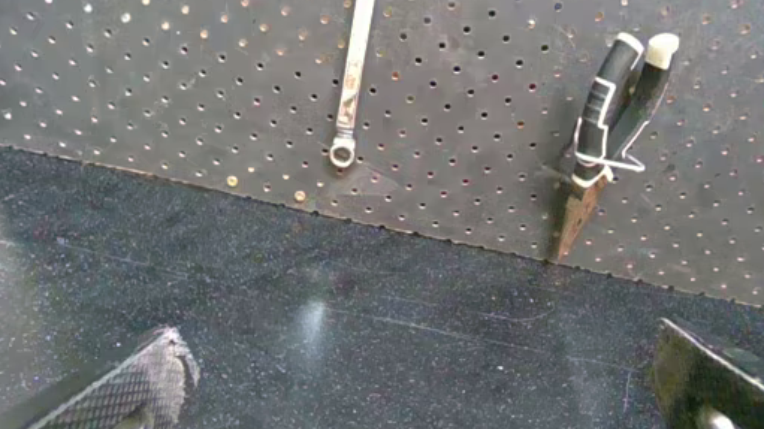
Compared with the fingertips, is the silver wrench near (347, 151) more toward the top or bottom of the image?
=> top
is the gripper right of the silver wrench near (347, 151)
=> yes
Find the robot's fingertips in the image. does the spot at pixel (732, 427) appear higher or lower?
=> lower
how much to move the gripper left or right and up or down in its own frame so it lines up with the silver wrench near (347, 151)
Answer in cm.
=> left: 6 cm, down: 7 cm
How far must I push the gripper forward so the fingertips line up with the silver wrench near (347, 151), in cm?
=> about 24 cm
